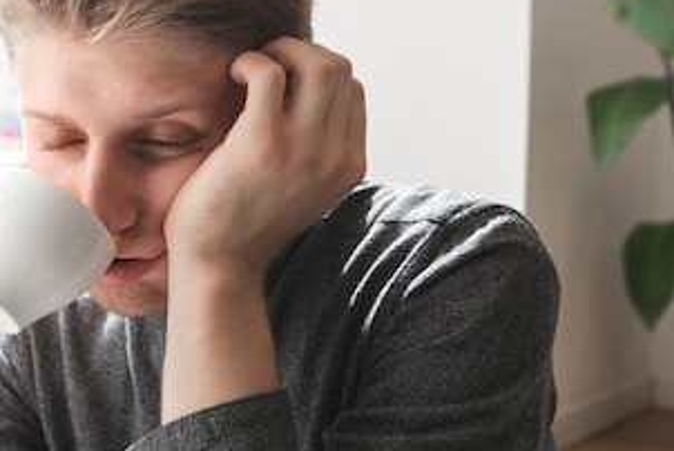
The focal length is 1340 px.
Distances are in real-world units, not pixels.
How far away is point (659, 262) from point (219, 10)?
1701 millimetres

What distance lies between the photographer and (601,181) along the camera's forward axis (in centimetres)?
257

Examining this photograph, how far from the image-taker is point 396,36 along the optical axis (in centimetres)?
234

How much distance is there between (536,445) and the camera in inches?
34.8

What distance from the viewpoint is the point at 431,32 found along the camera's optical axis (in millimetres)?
2313

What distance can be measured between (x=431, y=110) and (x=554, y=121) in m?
0.22

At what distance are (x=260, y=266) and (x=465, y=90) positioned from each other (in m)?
1.49

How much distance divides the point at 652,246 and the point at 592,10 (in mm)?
441

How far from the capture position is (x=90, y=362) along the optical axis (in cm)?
105

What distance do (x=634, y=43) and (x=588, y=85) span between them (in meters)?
0.26

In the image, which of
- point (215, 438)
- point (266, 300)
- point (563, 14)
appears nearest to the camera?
point (215, 438)

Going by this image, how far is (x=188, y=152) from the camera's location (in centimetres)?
90

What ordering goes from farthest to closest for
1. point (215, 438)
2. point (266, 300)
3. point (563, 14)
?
1. point (563, 14)
2. point (266, 300)
3. point (215, 438)

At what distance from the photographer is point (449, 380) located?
84cm

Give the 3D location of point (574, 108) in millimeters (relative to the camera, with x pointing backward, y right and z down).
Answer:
(-2431, 421, -208)

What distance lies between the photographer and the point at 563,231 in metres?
2.42

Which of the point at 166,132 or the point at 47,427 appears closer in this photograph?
the point at 166,132

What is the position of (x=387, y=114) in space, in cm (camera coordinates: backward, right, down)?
(-235, 9, -19)

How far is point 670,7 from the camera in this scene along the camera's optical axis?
2259 millimetres

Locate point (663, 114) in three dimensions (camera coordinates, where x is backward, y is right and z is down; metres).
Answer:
(-2.84, 0.67, -0.23)

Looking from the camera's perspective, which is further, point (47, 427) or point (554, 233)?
point (554, 233)

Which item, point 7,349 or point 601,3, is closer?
point 7,349

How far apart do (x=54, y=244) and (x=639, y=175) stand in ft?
7.03
